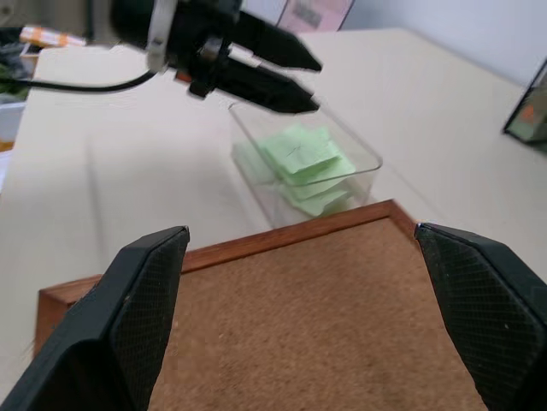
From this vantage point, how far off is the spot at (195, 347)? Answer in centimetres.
20.1
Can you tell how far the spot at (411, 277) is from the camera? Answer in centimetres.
25.2
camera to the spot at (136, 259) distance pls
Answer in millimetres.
73
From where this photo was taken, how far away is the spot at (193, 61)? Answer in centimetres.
20.8
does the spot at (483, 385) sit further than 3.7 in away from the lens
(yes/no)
No
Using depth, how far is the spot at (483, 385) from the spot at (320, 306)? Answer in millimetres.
161
